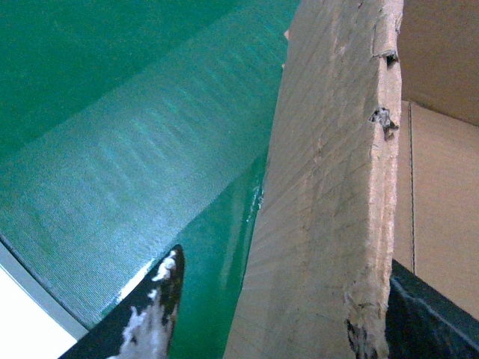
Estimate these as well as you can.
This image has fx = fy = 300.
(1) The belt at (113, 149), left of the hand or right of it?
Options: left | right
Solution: left
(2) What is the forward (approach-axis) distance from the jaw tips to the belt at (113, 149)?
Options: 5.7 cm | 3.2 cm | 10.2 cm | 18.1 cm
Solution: 18.1 cm
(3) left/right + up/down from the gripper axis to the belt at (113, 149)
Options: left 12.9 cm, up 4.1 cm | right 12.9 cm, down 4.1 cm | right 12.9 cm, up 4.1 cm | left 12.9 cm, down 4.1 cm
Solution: left 12.9 cm, down 4.1 cm
